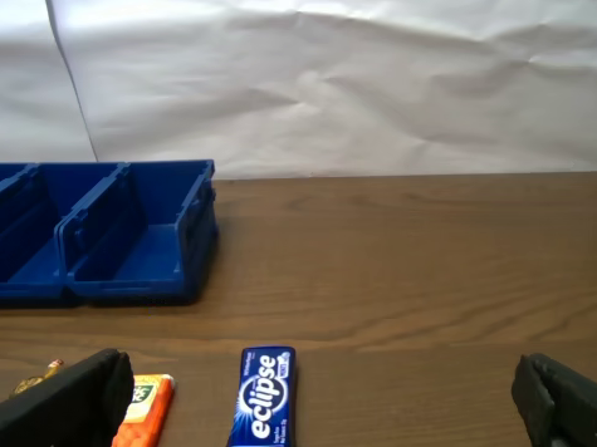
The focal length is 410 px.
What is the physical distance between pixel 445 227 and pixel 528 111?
0.788 feet

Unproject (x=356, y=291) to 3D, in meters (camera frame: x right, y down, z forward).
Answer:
(0.055, 0.065, 0.386)

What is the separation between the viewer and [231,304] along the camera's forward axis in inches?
14.85

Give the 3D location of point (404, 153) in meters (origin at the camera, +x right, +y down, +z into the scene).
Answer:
(0.156, -0.102, 0.596)

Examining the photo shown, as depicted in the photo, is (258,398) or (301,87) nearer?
(258,398)

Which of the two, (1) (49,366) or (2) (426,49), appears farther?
(2) (426,49)

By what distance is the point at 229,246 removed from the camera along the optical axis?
46.3 cm

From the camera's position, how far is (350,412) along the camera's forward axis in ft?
0.900

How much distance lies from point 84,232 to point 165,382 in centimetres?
16.0

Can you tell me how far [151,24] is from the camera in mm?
506

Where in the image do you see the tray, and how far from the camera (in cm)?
(199,236), 40.2 cm

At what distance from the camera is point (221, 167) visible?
60.6 cm

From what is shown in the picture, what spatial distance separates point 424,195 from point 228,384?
1.256 feet

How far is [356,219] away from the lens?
0.510m

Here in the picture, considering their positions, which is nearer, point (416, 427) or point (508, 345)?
point (416, 427)

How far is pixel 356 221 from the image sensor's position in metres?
0.506

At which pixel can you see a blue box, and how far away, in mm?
[263,398], 261 mm

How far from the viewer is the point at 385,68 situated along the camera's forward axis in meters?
0.530

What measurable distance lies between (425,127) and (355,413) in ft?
1.397

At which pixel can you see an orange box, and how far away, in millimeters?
(148, 399), 274 millimeters
